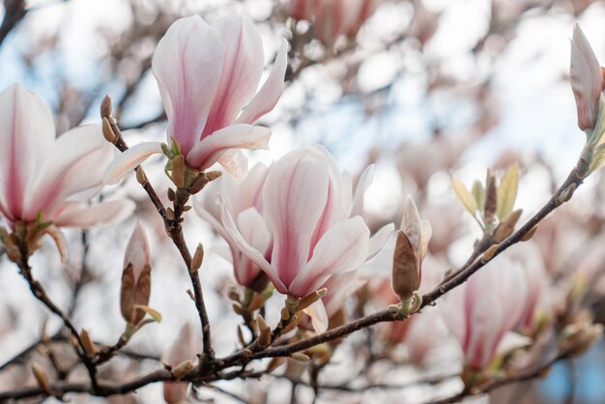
How much larger is the depth of the blurred pink blossom at (x=486, y=309) than that of the pink petal at (x=294, y=208)? Measure in centimeters.
=> 16.4 centimeters
Is the separation between the pointed bud at (x=585, y=79) and the camera under 20 centimeters?
=> no
What is the Euclidean distance between the blurred pink blossom at (x=486, y=309) and the pink petal at (x=294, y=208)? Measure in centimeters.
=> 22.1 centimeters
In this picture, how far from the camera is the open magnolia bloom at (x=307, y=225)? Measure in centimeters.
=> 53.7 centimeters
So how far away from us is the white petal at (x=187, y=77) in this picture? Measure in centimeters.
=> 52.2 centimeters
dist the white petal at (x=187, y=77) to the open magnolia bloom at (x=307, y=225)? Measure in centimeters.
=> 9.8 centimeters
Estimate the distance that separates the spot at pixel (x=587, y=93) and the pointed bud at (x=585, y=79). Measure in centimeters.
=> 0.7 centimeters
i need the depth for the spot at pixel (x=593, y=92)
Measure in centimeters.
=> 52.9 centimeters
